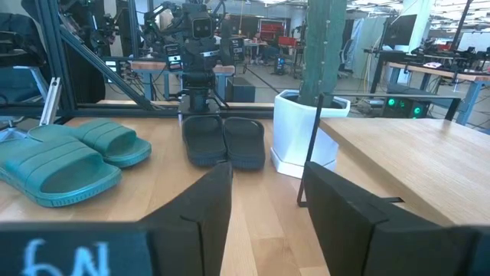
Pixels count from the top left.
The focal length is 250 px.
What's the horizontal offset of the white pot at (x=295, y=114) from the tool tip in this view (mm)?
right 72 mm
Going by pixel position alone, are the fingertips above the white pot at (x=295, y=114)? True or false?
false
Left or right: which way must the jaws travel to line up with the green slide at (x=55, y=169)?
left
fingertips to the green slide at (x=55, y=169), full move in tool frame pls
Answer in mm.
left 282 mm / down 110 mm / forward 218 mm
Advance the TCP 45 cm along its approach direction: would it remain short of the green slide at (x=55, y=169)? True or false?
false
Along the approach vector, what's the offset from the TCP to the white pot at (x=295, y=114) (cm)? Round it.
31 cm
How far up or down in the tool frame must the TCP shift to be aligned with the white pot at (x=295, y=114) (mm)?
down 56 mm
